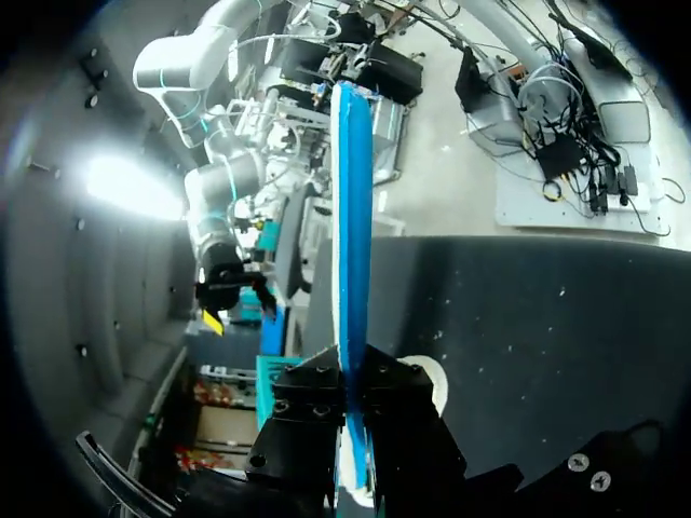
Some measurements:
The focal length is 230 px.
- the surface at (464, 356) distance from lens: 19.1 centimeters
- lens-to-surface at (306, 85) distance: 168.9 centimeters
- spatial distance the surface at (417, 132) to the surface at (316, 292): 156.0 centimeters
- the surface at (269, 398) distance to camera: 45.8 centimeters
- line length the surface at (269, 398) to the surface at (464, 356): 47.1 centimeters
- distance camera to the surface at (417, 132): 154.1 centimeters
